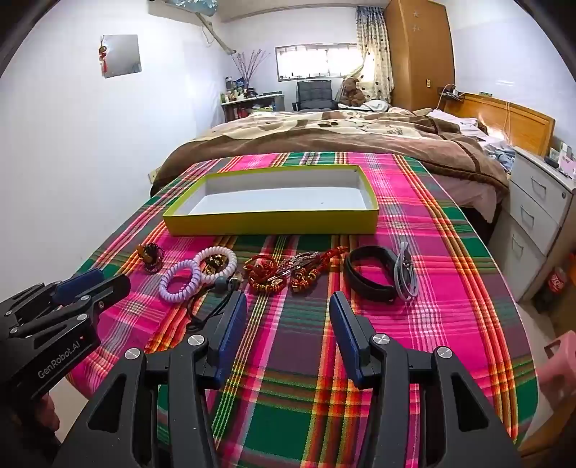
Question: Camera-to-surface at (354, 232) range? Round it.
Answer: ~25 centimetres

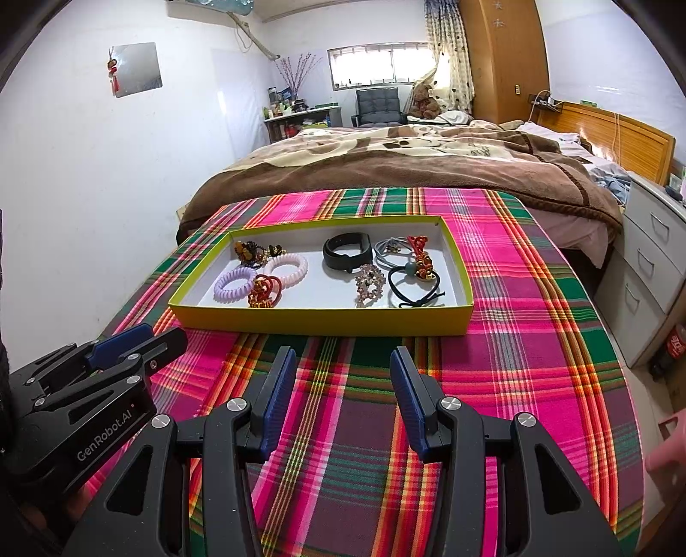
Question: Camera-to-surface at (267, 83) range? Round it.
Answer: ~223 centimetres

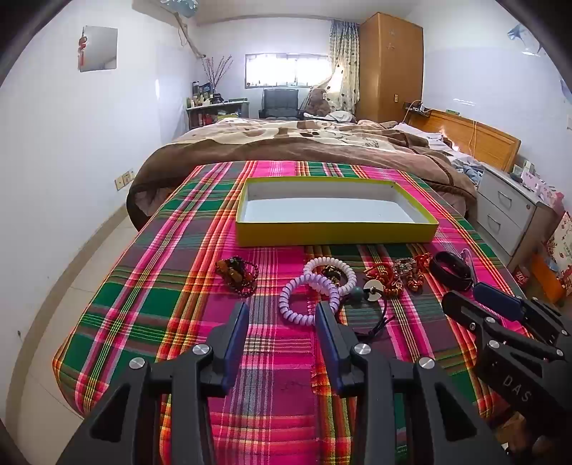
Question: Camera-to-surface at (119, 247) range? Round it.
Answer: ~109 centimetres

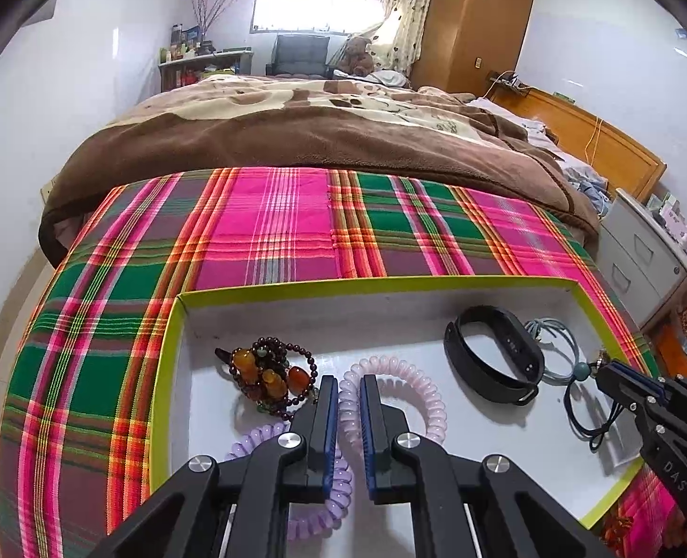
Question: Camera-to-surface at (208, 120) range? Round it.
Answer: ~57 centimetres

